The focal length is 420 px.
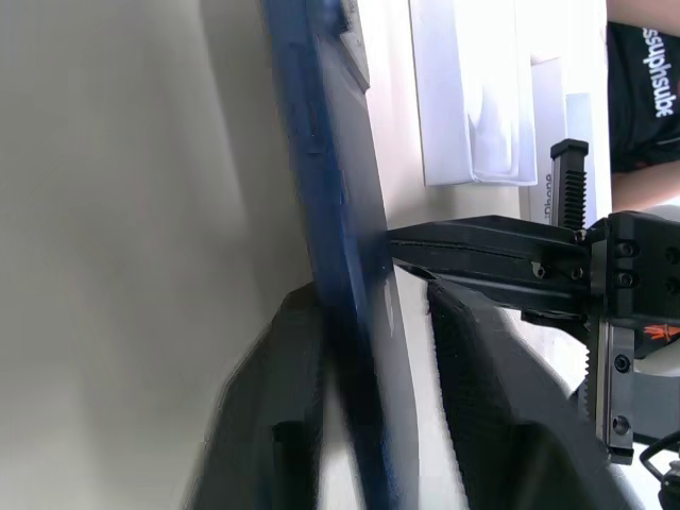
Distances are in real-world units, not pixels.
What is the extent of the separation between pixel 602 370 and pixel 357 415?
4.01 inches

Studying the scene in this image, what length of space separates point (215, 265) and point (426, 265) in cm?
7.3

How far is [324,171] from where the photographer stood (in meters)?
0.070

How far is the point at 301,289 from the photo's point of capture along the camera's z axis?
0.085 m

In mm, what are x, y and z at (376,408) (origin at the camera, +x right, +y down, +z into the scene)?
(7, 27, 76)

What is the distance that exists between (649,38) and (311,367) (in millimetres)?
1035

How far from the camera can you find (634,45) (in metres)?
0.799

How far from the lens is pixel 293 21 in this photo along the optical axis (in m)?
0.067

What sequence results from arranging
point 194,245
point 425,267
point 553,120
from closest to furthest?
point 194,245
point 425,267
point 553,120

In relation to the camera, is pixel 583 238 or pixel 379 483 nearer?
pixel 379 483

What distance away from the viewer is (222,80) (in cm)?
10.1

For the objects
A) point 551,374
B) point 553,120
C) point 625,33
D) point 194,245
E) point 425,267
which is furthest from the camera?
point 625,33

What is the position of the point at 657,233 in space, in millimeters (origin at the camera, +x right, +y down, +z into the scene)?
(100, -8, 131)

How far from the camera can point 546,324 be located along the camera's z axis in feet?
0.501

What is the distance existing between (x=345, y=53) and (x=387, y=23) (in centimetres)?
7.6

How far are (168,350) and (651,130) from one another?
1.053m

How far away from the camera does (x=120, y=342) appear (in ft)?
0.275

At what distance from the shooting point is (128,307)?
0.085 metres

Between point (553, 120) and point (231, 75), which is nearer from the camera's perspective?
point (231, 75)

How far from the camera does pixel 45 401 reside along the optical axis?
0.074 m

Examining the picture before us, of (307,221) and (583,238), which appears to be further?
(583,238)

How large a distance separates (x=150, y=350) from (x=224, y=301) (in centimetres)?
2.0

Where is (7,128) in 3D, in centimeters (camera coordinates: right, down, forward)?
(-5.6, -2.2, 7.0)
